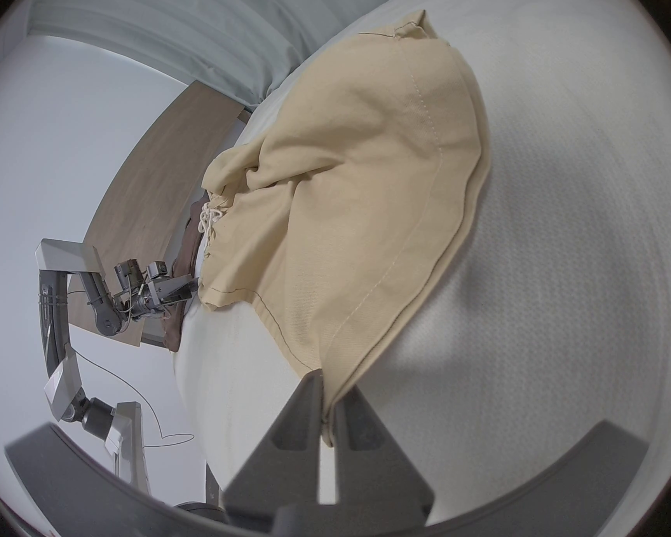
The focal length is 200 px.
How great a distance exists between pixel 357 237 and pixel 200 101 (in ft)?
4.772

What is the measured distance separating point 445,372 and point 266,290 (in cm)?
14.1

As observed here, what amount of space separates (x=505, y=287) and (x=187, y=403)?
0.432 m

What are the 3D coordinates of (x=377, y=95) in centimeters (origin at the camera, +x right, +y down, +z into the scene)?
(2.0, -7.8, 7.3)

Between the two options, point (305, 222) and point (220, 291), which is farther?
point (220, 291)

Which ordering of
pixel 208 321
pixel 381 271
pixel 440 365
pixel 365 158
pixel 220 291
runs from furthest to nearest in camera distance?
pixel 208 321 → pixel 220 291 → pixel 365 158 → pixel 381 271 → pixel 440 365

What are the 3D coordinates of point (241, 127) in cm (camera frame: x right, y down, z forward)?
(-59.6, -91.0, 105.3)

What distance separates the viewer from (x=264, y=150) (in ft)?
0.528

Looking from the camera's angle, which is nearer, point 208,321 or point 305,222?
point 305,222

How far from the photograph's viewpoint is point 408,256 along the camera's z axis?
84 mm

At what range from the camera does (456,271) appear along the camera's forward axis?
7.2cm

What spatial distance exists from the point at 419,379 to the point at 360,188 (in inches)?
4.16

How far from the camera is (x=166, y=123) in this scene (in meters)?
0.707

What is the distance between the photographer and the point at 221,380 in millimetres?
184

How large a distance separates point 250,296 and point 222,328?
0.089 meters

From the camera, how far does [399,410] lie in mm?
69

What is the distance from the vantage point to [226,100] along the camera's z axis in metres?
0.936

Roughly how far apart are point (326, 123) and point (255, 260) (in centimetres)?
11.7

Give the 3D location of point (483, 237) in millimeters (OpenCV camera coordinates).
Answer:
(57, -12, 67)

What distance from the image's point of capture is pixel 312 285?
11.3 cm

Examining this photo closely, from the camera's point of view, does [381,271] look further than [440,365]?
Yes

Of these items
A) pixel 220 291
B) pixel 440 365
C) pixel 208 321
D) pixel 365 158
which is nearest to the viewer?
pixel 440 365

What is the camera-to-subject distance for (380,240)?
9.8cm
